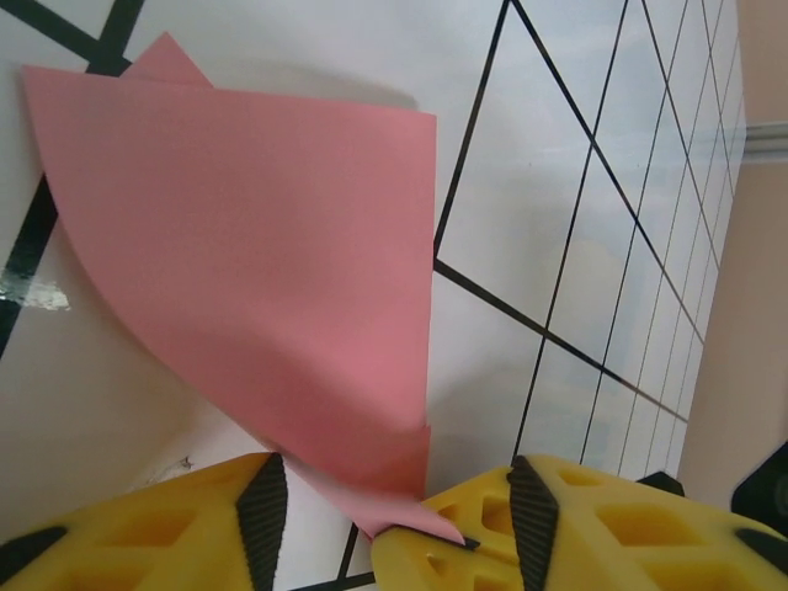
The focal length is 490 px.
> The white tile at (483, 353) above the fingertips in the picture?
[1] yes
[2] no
[1] yes
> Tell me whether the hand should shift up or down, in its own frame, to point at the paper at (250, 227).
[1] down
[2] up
[2] up
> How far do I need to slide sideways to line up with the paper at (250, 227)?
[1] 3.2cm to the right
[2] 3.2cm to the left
[2] 3.2cm to the left
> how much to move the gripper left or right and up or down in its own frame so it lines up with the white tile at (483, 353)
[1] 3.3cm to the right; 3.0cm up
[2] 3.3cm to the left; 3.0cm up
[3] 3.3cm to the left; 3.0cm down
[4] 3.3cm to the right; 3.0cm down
[4] 3.3cm to the right; 3.0cm down
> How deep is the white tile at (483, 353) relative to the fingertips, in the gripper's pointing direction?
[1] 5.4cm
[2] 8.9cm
[2] 8.9cm
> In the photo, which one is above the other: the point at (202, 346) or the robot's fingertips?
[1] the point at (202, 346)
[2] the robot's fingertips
[1] the point at (202, 346)
